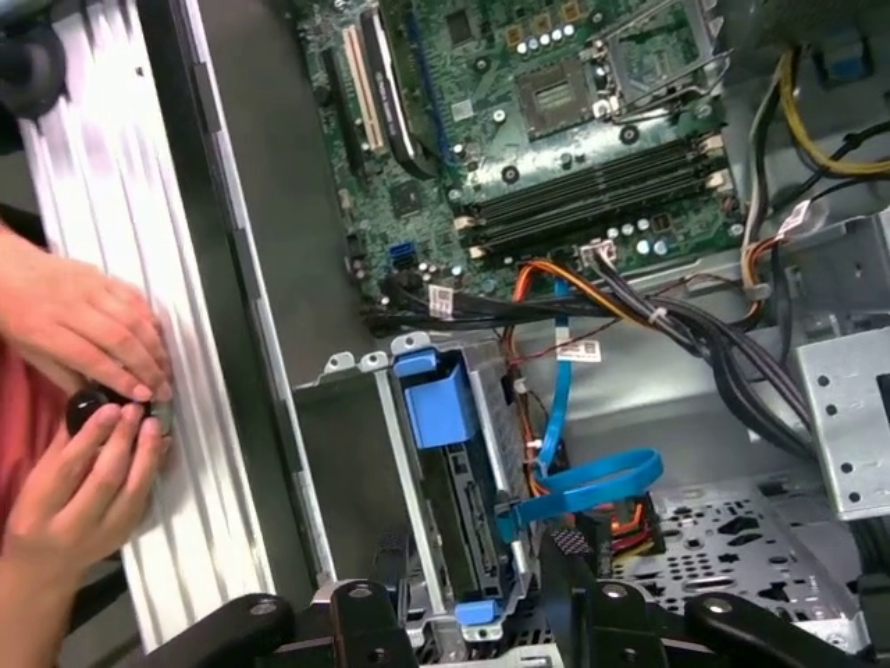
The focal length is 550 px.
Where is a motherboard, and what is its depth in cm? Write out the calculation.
Position in the image: (502, 132)
Edge pixels: (330, 154), (722, 122)
Span in the image = √((722 − 330)² + (154 − 122)²) = 393 px
Real span ≈ 25.3 cm
Depth = focal length × real span ÷ span in the image = 550 × 25.3 ÷ 393 = 35.4 cm
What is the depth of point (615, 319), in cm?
30.4
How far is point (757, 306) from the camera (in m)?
0.293
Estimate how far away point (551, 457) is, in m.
0.297
